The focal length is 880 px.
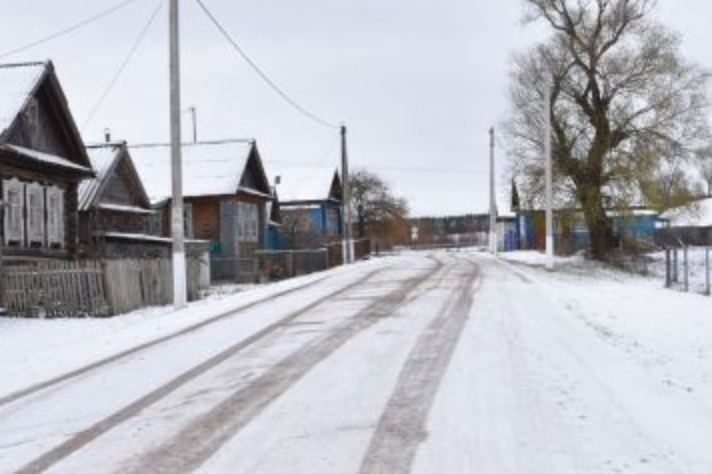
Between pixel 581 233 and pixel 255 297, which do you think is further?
pixel 581 233

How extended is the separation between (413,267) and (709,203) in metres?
48.5

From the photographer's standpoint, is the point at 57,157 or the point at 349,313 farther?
the point at 57,157

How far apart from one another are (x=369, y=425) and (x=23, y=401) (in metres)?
4.08

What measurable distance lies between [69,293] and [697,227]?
5526 centimetres

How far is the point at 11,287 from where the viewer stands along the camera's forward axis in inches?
814

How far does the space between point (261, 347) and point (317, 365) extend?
6.66ft

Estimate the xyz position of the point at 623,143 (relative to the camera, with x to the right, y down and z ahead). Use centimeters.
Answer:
(1194, -421, 3834)

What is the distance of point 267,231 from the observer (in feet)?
163

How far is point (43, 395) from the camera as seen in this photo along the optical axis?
31.6 feet

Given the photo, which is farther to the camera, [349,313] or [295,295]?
[295,295]

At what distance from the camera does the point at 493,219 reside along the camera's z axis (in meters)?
57.7

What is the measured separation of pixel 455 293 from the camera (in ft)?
67.6

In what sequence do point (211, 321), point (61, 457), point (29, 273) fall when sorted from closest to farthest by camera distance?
point (61, 457) → point (211, 321) → point (29, 273)

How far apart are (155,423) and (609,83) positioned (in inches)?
1351

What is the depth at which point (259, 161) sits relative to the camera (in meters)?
47.0

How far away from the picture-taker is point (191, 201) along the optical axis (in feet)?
142

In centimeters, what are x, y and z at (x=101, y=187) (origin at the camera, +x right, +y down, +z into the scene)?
(-891, -177, 3224)

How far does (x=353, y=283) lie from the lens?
2517cm

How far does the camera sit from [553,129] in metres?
39.8

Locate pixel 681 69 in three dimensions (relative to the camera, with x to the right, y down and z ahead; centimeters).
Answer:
(1411, -731, 3700)

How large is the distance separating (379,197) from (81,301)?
57.0 meters

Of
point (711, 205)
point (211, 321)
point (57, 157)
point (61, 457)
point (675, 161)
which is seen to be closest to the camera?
point (61, 457)
